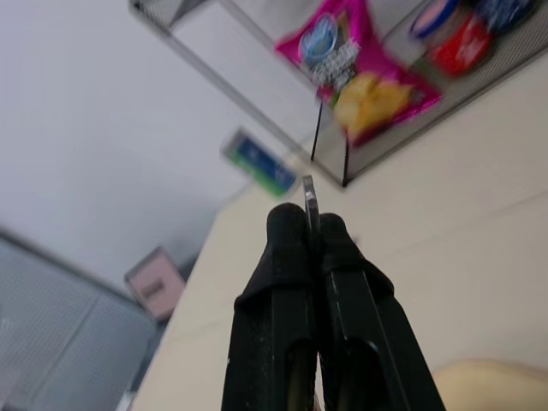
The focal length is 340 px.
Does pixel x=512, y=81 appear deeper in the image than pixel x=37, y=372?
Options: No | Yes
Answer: No
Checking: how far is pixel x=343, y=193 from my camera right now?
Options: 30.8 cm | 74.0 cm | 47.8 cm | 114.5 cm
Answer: 47.8 cm
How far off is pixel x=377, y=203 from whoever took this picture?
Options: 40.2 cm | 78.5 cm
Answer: 40.2 cm
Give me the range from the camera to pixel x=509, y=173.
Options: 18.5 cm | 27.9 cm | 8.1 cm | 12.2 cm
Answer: 27.9 cm
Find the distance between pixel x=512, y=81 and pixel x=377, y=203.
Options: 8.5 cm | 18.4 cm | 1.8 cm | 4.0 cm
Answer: 18.4 cm
